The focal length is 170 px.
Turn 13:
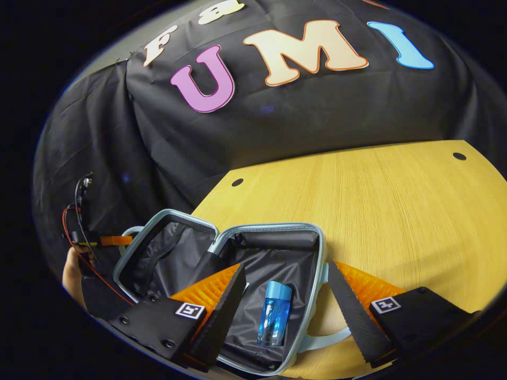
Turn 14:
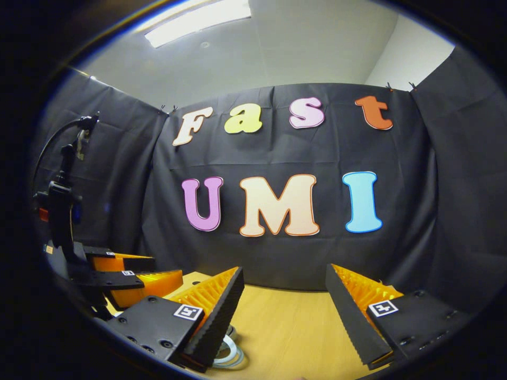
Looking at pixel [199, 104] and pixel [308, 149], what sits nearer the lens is pixel [308, 149].
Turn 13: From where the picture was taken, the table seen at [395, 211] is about 27.7 cm away.
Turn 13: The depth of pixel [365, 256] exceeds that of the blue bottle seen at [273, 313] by 4.4 cm.
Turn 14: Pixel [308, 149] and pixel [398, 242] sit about 70.2 cm from each other.
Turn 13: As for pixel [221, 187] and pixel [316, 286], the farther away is pixel [221, 187].
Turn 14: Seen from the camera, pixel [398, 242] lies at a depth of 55.0 cm.
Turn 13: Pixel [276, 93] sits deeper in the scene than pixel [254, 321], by 29.1 cm.
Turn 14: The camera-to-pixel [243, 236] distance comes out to 78.9 cm.
